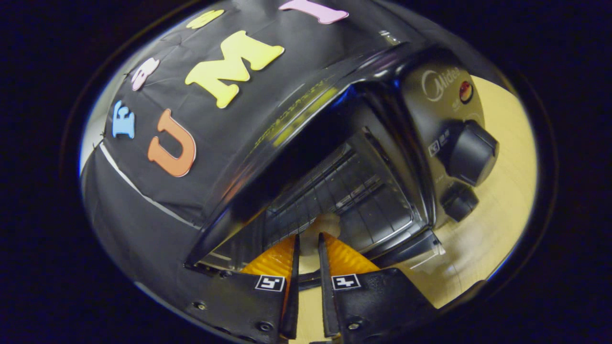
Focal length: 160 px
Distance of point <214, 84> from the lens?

Maybe 40.7 cm.

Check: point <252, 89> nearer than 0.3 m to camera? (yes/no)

no

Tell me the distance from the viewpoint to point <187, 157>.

51.7 cm, roughly.

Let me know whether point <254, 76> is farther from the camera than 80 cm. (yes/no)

no

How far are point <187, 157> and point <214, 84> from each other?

37.3 cm or so.

